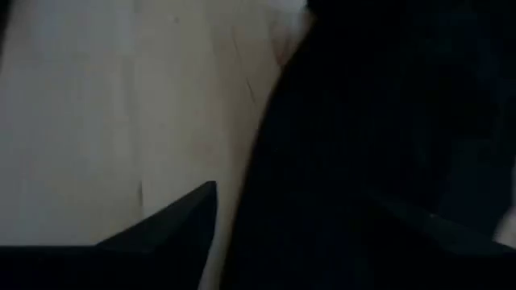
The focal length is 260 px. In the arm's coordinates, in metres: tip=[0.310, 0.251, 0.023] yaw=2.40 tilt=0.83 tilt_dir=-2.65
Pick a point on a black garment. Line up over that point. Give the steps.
Black garment: at (375, 204)
Spot straight below the gripper: (256, 205)
Gap right in the picture ≈ 0.018 m
Gap up in the picture ≈ -0.009 m
Picture right, in the arm's axes = (cos(yaw), sin(yaw)) = (cos(2.40), sin(2.40)) = (-0.737, 0.675)
Picture up, in the arm's axes = (-sin(yaw), cos(yaw)) = (-0.675, -0.737)
Move = gap right × picture right + gap up × picture up = 0.018 × (-0.737, 0.675) + (-0.009) × (-0.675, -0.737) = (-0.007, 0.019) m
Goal = tip + move = (0.310, 0.251) + (-0.007, 0.019) = (0.303, 0.270) m
Distance to move = √((-0.007)² + 0.019²) = 0.02025 m
Already lined up (within 0.02 m)? 0.02025 ≥ 0.02, so no
